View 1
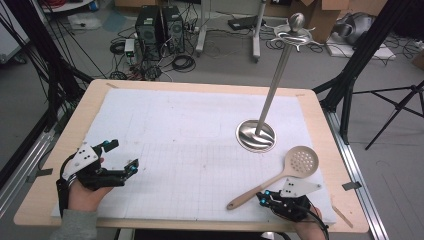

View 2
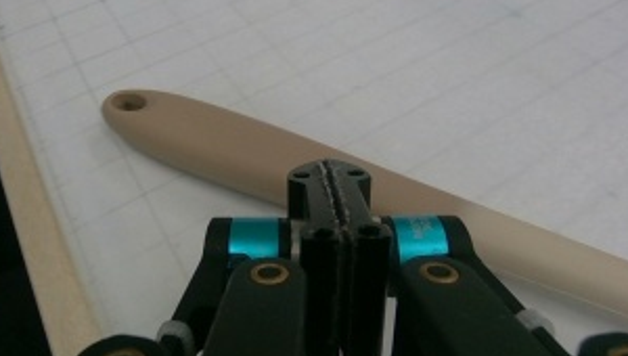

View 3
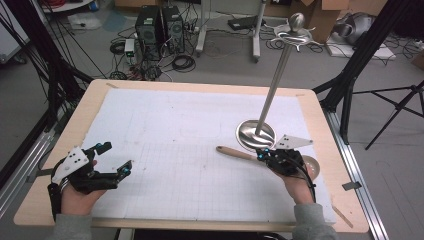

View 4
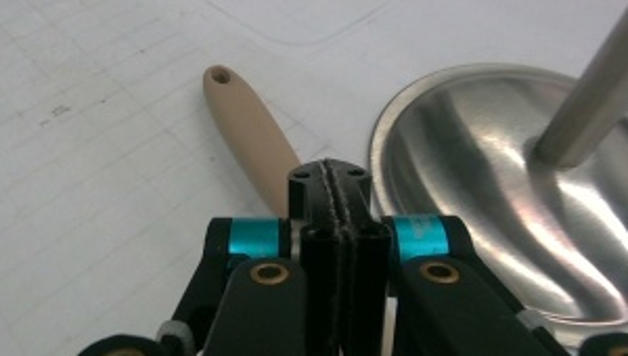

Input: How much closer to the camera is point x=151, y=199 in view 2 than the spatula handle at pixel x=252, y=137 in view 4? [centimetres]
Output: 5.3 centimetres
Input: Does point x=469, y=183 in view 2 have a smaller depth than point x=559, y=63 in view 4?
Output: yes
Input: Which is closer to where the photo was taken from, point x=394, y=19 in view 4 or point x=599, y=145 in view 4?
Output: point x=599, y=145 in view 4
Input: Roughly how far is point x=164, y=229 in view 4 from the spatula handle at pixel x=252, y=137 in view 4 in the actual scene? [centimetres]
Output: 5.4 centimetres
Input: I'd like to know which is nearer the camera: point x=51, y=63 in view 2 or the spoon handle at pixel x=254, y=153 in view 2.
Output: the spoon handle at pixel x=254, y=153 in view 2
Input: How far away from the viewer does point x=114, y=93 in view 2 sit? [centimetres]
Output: 16.1 centimetres
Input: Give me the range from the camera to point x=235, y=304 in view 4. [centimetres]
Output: 6.5 centimetres
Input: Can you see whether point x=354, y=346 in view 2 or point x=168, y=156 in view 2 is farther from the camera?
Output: point x=168, y=156 in view 2
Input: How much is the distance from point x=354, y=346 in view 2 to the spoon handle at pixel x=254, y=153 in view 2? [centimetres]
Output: 7.0 centimetres
